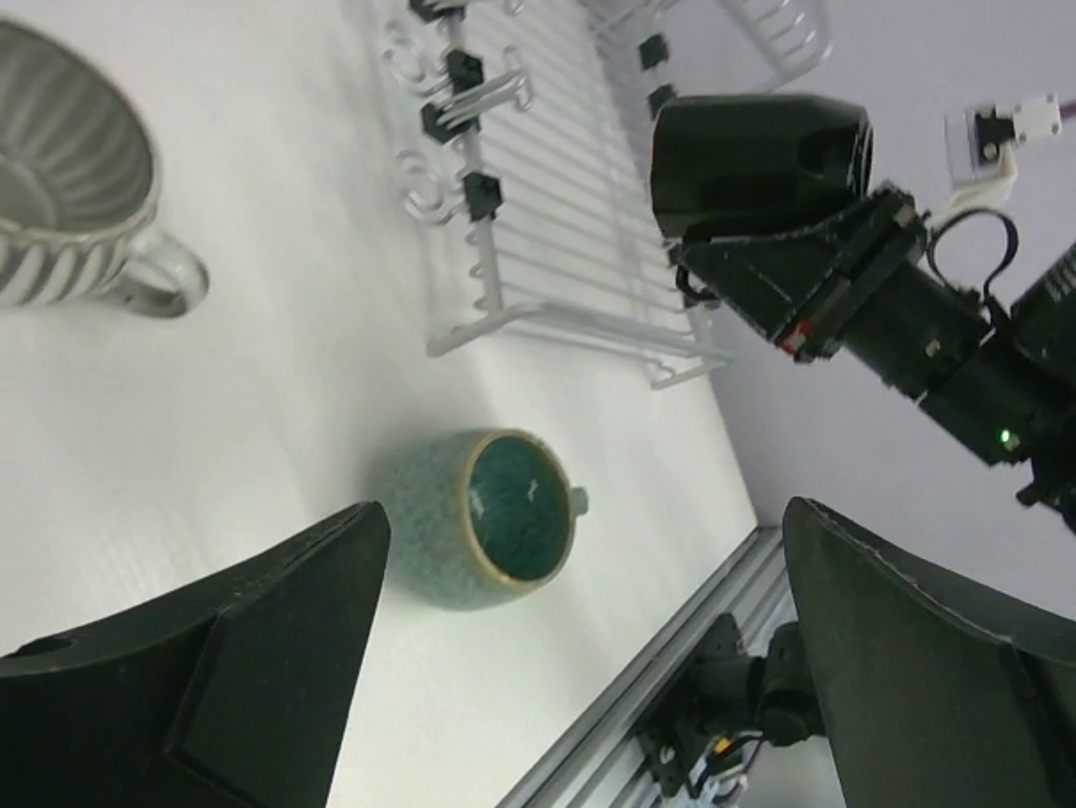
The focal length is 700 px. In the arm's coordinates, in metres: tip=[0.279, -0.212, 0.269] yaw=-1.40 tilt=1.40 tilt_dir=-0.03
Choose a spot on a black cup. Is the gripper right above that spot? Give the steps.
Black cup: at (762, 157)
Going straight down, the gripper lands at: (140, 631)
Gap right in the image ≈ 0.156 m
Gap up in the image ≈ 0.236 m
Image right, in the arm's axes = (cos(yaw), sin(yaw)) = (cos(-1.40), sin(-1.40)) = (0.170, -0.985)
Image up, in the arm's axes = (-sin(yaw), cos(yaw)) = (0.985, 0.170)
Move = gap right × image right + gap up × image up = 0.156 × (0.170, -0.985) + 0.236 × (0.985, 0.170) = (0.259, -0.114) m
Target = tip + move = (0.279, -0.212) + (0.259, -0.114) = (0.538, -0.326) m
Distance to move = √(0.259² + (-0.114)²) = 0.283 m
Lined up (within 0.02 m)? 0.283 ≥ 0.02, so no
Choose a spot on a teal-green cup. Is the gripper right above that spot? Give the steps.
Teal-green cup: at (489, 517)
Going straight down, the gripper lands at: (140, 631)
Gap right in the image ≈ 0.174 m
Gap up in the image ≈ 0.089 m
Image right, in the arm's axes = (cos(yaw), sin(yaw)) = (cos(-1.40), sin(-1.40)) = (0.170, -0.985)
Image up, in the arm's axes = (-sin(yaw), cos(yaw)) = (0.985, 0.170)
Move = gap right × image right + gap up × image up = 0.174 × (0.170, -0.985) + 0.089 × (0.985, 0.170) = (0.117, -0.156) m
Target = tip + move = (0.279, -0.212) + (0.117, -0.156) = (0.396, -0.368) m
Distance to move = √(0.117² + (-0.156)²) = 0.195 m
Lined up (within 0.02 m)? 0.195 ≥ 0.02, so no
